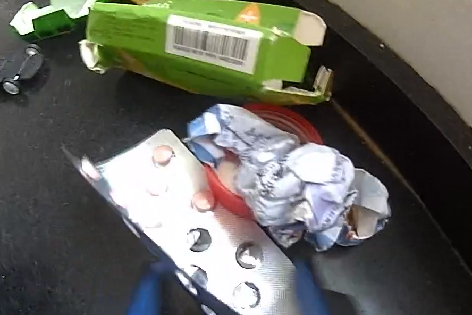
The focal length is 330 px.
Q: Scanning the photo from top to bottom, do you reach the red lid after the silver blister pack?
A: no
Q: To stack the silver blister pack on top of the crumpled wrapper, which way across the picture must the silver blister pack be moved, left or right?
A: right
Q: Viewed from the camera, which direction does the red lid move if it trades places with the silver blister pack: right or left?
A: left
